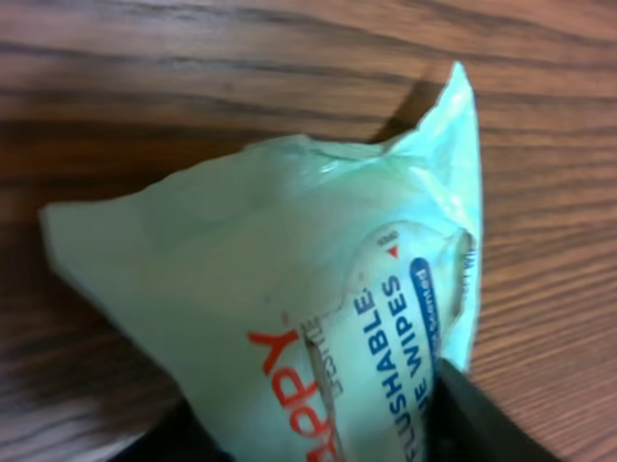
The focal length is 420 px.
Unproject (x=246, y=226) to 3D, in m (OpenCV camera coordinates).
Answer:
(-0.012, -0.001, 0.081)

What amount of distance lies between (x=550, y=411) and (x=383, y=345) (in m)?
0.116

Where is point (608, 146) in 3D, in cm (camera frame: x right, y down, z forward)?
(9.6, -2.7, 12.7)

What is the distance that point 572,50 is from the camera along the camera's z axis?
11.3 cm

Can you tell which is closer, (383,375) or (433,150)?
(383,375)

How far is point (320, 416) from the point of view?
68 mm

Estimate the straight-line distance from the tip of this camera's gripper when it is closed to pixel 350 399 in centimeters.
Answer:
2.6

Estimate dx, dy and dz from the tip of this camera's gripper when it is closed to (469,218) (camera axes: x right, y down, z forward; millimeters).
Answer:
(35, -37, 8)

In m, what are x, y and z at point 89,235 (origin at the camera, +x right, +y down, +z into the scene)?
(-0.040, 0.001, 0.078)

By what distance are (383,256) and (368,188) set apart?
0.018m

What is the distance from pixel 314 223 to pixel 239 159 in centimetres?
2.0

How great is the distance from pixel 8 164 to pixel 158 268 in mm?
31

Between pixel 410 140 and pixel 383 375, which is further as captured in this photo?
pixel 410 140

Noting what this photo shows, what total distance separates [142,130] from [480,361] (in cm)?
11.5

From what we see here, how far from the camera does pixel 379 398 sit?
2.83 inches

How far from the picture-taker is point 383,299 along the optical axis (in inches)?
2.92

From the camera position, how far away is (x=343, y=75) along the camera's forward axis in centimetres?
9.2

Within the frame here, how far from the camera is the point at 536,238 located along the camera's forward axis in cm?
12.5

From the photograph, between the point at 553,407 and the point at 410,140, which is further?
the point at 553,407

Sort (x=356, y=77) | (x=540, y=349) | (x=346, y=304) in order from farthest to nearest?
(x=540, y=349)
(x=356, y=77)
(x=346, y=304)

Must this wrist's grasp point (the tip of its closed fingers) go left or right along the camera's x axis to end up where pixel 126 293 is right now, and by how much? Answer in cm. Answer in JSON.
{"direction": "left", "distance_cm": 3.8}

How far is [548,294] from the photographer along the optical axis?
0.434ft

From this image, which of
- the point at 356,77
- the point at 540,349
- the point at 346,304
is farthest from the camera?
the point at 540,349

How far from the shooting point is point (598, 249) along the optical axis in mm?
136

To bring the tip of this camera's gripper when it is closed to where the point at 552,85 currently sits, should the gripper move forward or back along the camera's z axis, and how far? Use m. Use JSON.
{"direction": "forward", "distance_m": 0.018}

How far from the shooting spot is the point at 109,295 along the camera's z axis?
7.7 centimetres

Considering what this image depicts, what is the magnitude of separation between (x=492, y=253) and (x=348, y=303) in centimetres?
6.7
